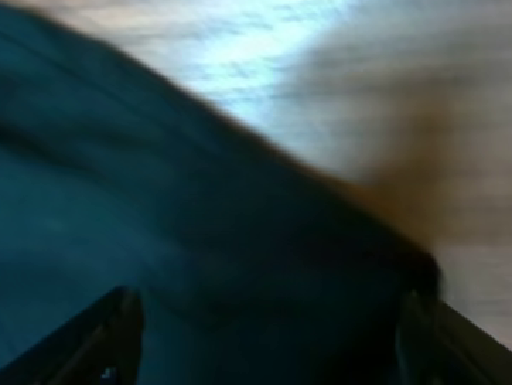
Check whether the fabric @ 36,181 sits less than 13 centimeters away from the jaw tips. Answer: Yes
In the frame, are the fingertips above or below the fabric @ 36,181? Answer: Below
